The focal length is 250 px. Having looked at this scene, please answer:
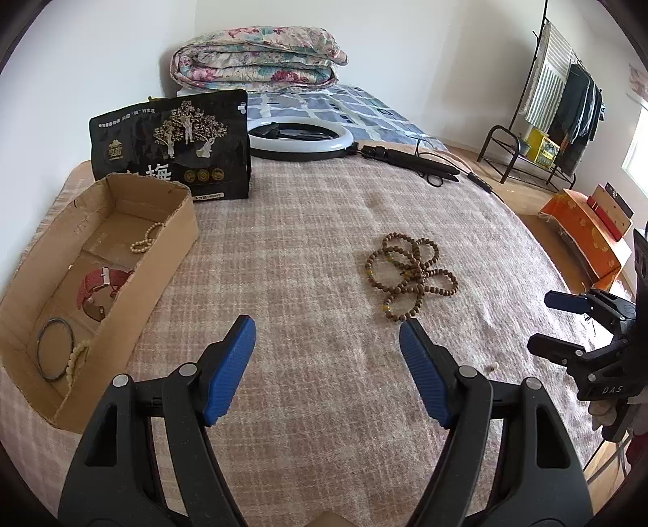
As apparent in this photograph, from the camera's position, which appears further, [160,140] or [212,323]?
[160,140]

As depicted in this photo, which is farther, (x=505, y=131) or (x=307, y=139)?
(x=505, y=131)

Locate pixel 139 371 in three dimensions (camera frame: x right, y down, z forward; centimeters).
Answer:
(-15.6, 9.8, 15.0)

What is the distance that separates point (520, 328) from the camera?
23.3cm

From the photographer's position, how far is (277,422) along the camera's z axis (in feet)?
0.495

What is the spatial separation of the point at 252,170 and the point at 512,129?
7.235 ft

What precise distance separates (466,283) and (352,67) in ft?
5.117

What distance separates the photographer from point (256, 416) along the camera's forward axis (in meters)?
0.152

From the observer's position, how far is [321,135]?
0.561m

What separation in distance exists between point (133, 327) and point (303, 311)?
0.153 metres

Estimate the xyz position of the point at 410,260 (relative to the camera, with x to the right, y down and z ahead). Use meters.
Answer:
(0.094, 0.005, 0.263)

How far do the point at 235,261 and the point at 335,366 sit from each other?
14.3 cm

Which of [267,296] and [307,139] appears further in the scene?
[307,139]

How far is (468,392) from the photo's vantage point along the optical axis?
0.060m

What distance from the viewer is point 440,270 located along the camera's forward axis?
275mm

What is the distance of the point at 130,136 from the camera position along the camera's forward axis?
0.218m

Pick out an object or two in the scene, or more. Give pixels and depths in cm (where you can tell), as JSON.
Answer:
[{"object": "black snack bag", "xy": [174, 142], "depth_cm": 24.6}, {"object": "folded floral quilt", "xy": [259, 57], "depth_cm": 75.6}, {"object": "open cardboard box", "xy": [170, 247], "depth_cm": 20.2}, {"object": "long brown wooden bead necklace", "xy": [411, 276]}, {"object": "orange box", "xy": [587, 231]}, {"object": "dark bangle", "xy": [55, 353]}]

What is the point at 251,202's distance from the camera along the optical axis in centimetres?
31.9
